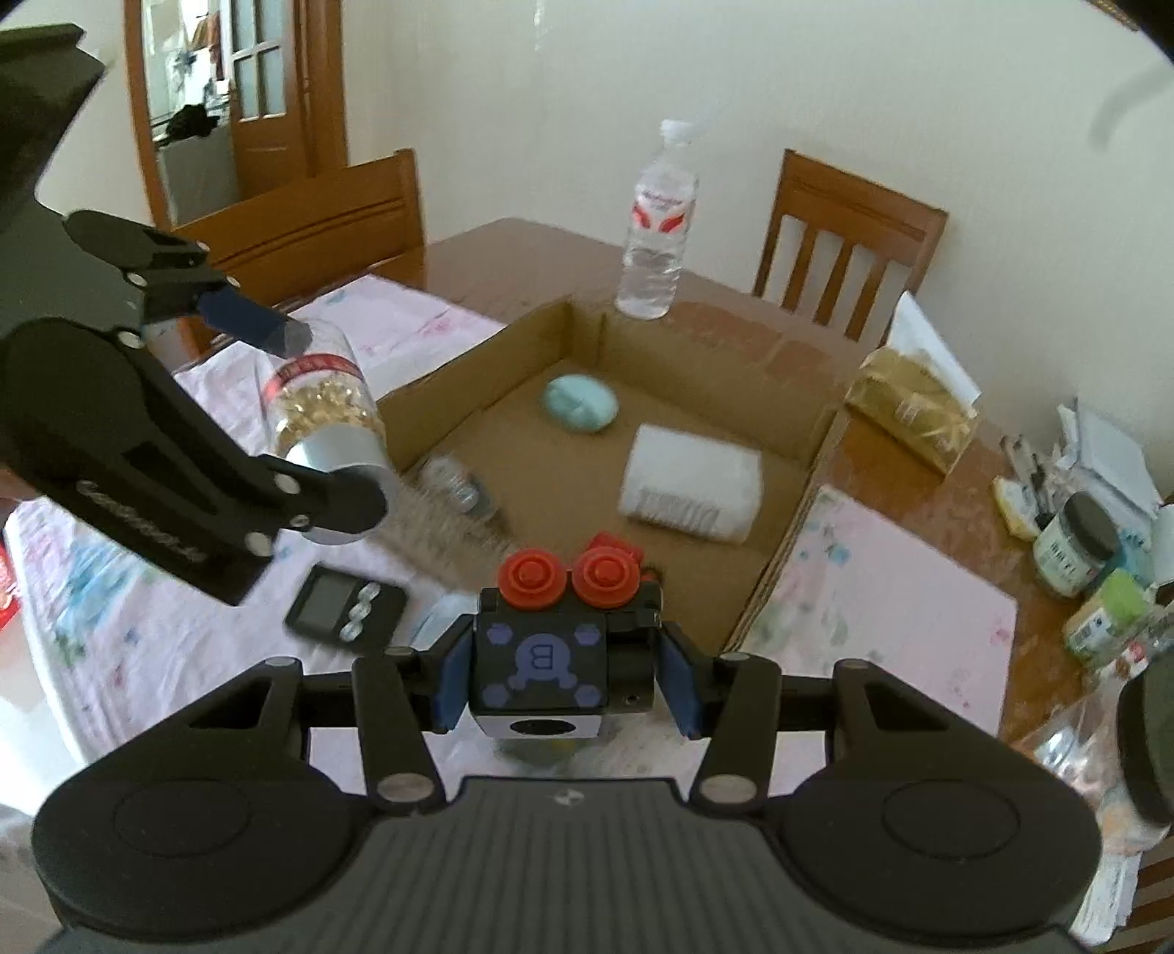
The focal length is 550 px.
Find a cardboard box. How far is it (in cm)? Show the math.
Pixel: (556, 481)
Edge pixels: (472, 350), (792, 535)
Size in the image = sqrt((792 - 472)^2 + (535 - 350)^2) = 370 px
Actual size: about 26.1 cm
Distance = focal length * actual size / size in the image = 550 * 26.1 / 370 = 38.8 cm
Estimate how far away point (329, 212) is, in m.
0.598
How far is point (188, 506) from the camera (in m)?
0.094
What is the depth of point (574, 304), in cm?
43.8
